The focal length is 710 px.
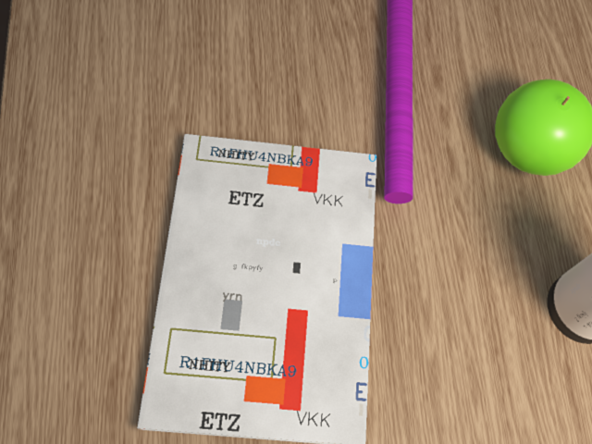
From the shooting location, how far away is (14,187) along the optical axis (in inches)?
23.53

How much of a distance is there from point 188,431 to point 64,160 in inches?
9.98

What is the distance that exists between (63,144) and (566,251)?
447 mm

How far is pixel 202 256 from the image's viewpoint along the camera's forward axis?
574 millimetres

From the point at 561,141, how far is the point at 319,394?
284 millimetres

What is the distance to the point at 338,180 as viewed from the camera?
0.609 meters

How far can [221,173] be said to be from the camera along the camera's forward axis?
1.980 feet

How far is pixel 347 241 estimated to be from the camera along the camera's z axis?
0.588 metres

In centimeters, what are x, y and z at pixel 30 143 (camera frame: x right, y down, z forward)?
(-22.6, -6.7, 61.4)

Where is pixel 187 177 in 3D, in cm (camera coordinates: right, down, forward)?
(-9.1, -3.8, 60.0)

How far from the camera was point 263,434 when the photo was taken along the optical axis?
1.721 feet

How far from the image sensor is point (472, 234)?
2.009 ft

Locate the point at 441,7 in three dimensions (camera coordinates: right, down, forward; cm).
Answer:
(14.6, -21.5, 70.6)

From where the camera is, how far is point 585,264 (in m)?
0.532

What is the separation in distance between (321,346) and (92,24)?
1.206ft

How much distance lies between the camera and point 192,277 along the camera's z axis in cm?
56.6

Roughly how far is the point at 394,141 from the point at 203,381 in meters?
0.258
